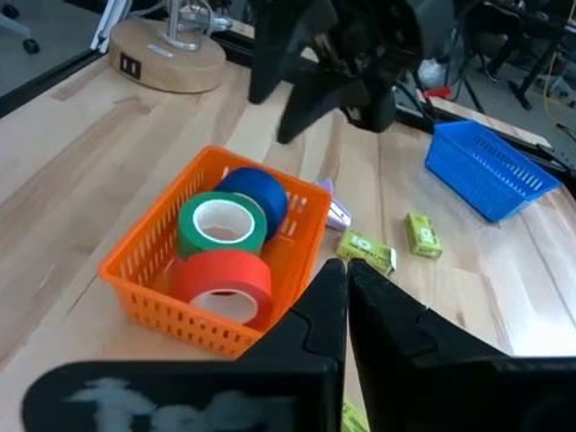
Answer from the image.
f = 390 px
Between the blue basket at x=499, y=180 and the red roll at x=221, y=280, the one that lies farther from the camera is the blue basket.
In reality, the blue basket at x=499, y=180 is 14 cm wide.
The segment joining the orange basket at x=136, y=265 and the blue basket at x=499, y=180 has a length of 40 cm.
